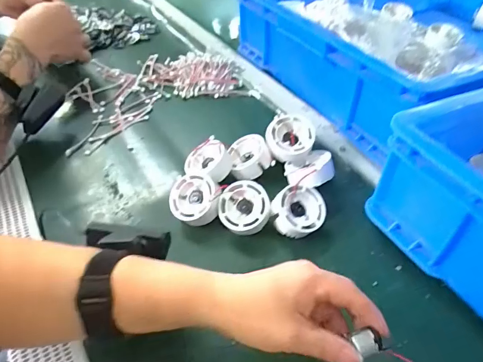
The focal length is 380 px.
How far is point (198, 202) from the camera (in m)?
0.41
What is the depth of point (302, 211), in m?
0.40
